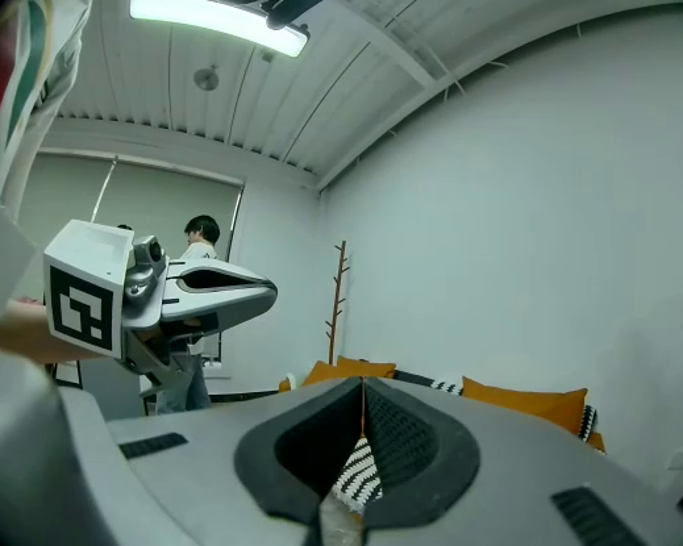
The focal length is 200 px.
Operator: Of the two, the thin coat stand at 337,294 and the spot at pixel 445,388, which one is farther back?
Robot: The thin coat stand at 337,294.
